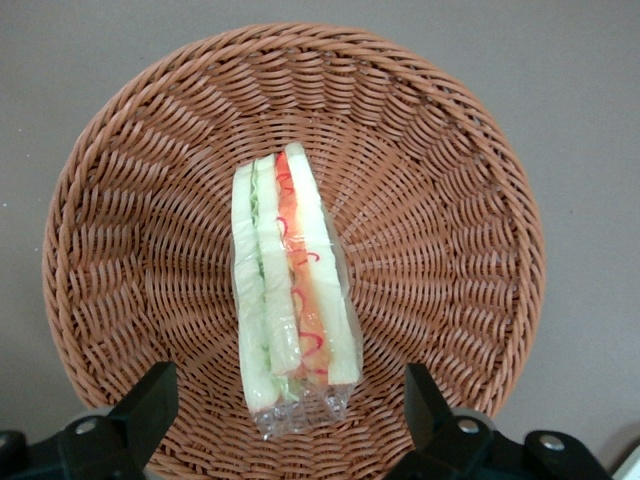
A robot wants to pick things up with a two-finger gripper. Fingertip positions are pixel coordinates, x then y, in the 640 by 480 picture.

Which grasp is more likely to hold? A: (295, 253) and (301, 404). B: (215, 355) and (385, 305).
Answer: B

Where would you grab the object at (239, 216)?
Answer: [[203, 323], [382, 274]]

